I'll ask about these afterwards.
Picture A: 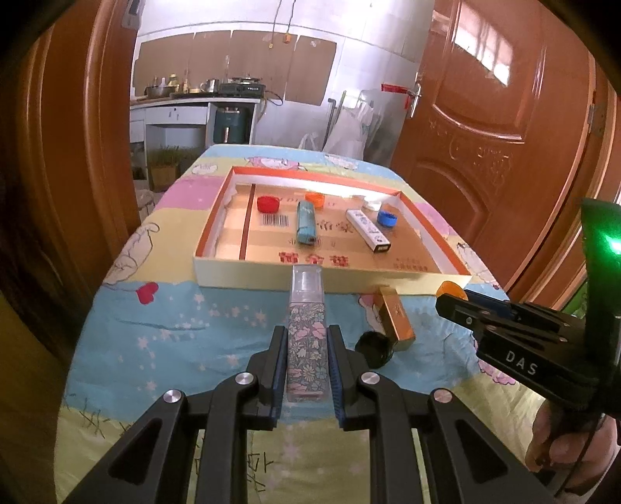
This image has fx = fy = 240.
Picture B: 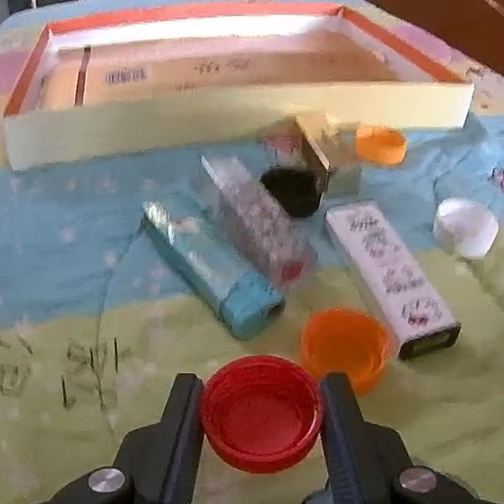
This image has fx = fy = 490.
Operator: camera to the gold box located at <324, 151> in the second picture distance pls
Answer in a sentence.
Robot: The gold box located at <324, 151> in the second picture has a depth from the camera of 24.3 cm.
